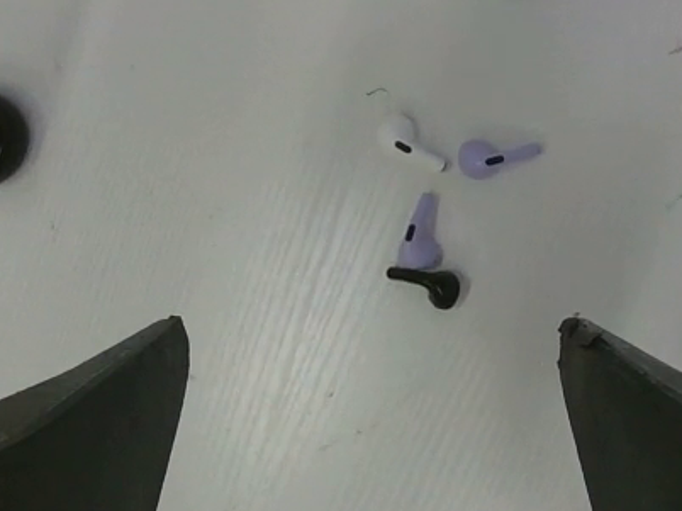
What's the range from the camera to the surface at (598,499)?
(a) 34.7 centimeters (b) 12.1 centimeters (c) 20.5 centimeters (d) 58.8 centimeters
(b)
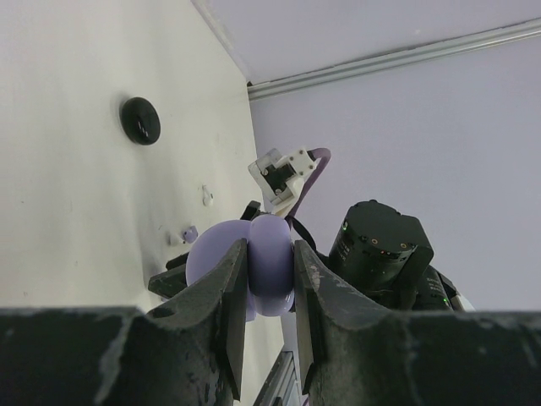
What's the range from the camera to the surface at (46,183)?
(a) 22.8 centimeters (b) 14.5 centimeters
(a)
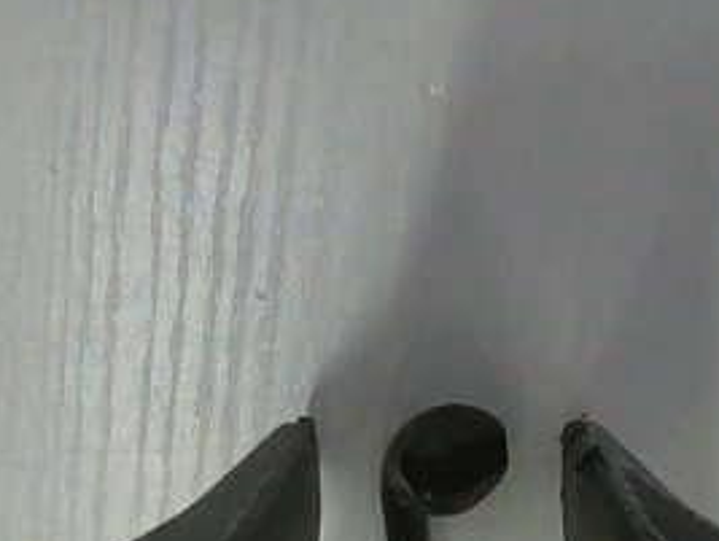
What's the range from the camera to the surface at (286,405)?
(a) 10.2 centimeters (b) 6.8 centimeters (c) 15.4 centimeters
(c)
